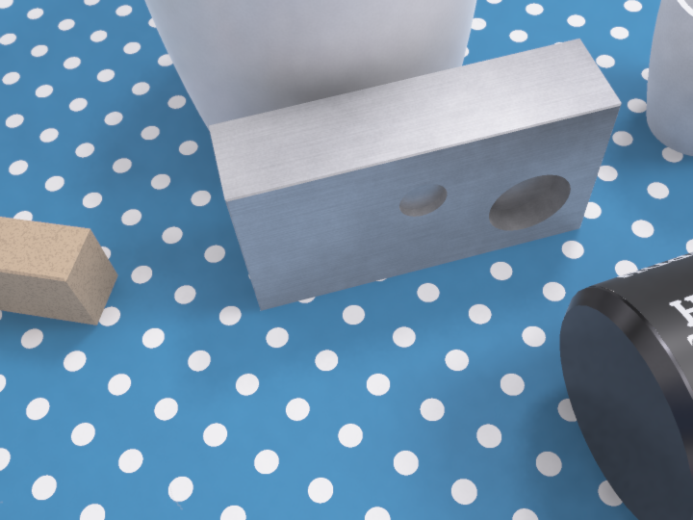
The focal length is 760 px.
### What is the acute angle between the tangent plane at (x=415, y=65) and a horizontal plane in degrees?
86 deg

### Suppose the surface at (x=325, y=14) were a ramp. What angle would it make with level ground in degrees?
89 deg

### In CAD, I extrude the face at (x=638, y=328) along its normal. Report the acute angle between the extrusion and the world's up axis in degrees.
48 deg

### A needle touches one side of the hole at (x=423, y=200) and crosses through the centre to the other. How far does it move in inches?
0.6 in

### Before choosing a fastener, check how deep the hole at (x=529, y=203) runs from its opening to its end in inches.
0.4 in

